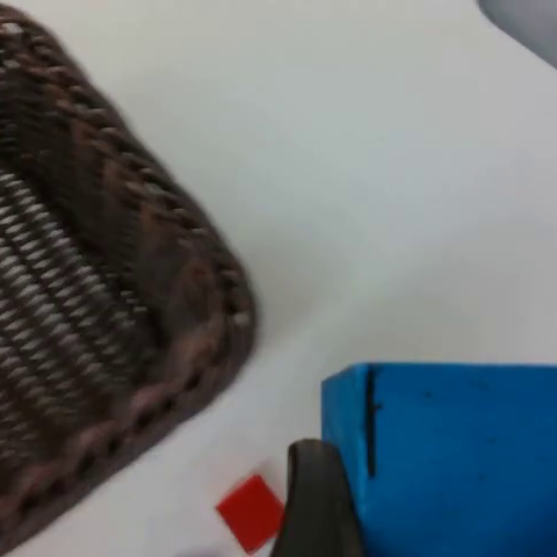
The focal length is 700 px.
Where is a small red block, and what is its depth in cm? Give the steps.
Pixel: (251, 510)
Opposite edges: (231, 530), (275, 496)
Size in pixels = sqrt((275 - 231)**2 + (530 - 496)**2) = 56 px
Physical size ~ 2.8 cm
Distance from the camera = focal length * physical size / size in pixels = 700 * 2.8 / 56 = 35.0 cm
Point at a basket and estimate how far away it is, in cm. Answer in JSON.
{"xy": [52, 306], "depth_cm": 42.9}
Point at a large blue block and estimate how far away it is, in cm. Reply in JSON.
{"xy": [468, 457], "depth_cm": 9.3}
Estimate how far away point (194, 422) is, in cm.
40.7
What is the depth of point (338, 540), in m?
0.08
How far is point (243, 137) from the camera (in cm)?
47.5
